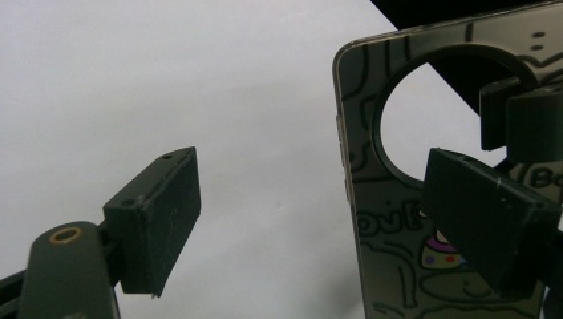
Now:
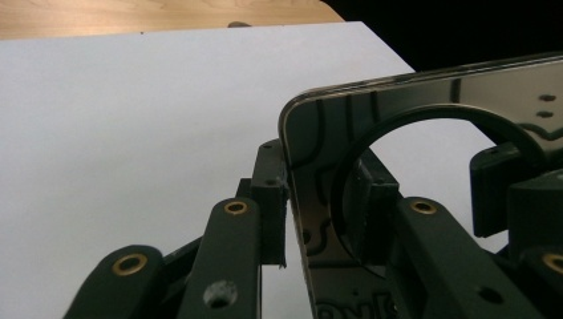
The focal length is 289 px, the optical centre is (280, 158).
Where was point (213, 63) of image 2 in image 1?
[217, 27]
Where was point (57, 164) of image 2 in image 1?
[56, 119]
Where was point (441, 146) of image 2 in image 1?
[441, 128]
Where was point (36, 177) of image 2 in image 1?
[34, 131]
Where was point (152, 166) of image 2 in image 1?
[154, 128]
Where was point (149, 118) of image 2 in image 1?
[151, 79]
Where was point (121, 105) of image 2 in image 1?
[122, 64]
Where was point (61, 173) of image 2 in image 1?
[61, 129]
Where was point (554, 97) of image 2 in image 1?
moved
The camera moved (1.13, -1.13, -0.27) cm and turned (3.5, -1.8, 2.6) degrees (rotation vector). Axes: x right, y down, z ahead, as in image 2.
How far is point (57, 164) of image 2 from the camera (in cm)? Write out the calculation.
In image 1: (56, 119)
Lens distortion: small
Without the rotation = (56, 119) rotated by (-3.5, 1.8, -2.6) degrees = (70, 147)
Disparity in y = 147 - 164 = -17 px
Pixels from centre = 147 - 158 = -11 px
Depth = (focal length × move down - pixels from centre × move ahead) / disparity = (289 × (-1.13) - (-11) × (-0.27)) / (-17) = (-326.57 - 2.97) / (-17) = -329.54 / (-17) = 19.4 cm
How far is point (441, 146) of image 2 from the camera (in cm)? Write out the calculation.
In image 1: (441, 128)
Lens distortion: small
Without the rotation = (441, 128) rotated by (-3.5, 1.8, -2.6) degrees = (451, 138)
Disparity in x = 451 - 441 = 10 px
Pixels from centre = 451 - 280 = 171 px
Depth = (focal length × move right - pixels from centre × move ahead) / disparity = (289 × 1.13 - 171 × (-0.27)) / 10 = (326.57 - (-46.17)) / 10 = 372.74 / 10 = 37.3 cm
